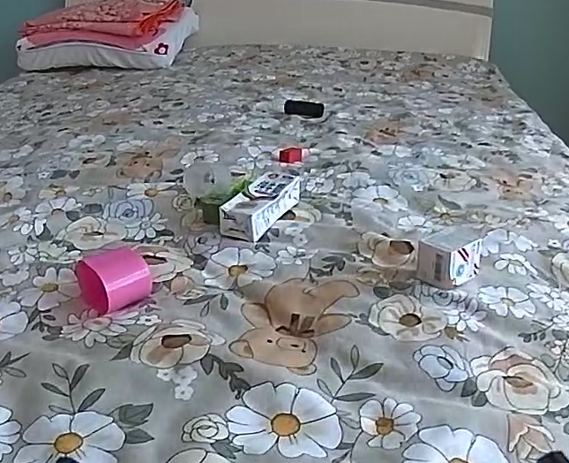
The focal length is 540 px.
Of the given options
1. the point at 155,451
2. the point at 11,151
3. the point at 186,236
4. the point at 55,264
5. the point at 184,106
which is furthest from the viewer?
the point at 184,106

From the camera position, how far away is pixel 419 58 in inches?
75.32

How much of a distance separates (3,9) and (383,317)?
2608mm

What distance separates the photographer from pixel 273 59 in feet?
6.202

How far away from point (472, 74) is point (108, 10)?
1336 millimetres

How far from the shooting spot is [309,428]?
36.5 centimetres

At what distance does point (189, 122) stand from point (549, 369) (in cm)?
92.5

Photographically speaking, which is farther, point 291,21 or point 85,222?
point 291,21

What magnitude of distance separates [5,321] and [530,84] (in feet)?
7.177

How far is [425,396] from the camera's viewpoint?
403mm

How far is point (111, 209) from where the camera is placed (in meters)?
0.718

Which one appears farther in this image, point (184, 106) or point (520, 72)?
point (520, 72)

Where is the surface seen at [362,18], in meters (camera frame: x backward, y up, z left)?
(-2.035, 0.855, -0.296)

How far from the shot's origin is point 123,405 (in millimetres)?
382

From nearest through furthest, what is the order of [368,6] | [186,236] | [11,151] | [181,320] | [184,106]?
1. [181,320]
2. [186,236]
3. [11,151]
4. [184,106]
5. [368,6]

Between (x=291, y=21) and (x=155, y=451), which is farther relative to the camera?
(x=291, y=21)

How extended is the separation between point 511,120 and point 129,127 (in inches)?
36.16

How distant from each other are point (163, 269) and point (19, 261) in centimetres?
18.1

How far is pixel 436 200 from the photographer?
776 millimetres

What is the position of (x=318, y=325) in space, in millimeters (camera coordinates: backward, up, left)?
(-490, -86, -31)

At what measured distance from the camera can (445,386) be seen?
411 millimetres

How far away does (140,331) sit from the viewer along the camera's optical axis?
0.467m

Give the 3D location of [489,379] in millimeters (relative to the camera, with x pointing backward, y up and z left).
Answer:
(-421, -121, -173)
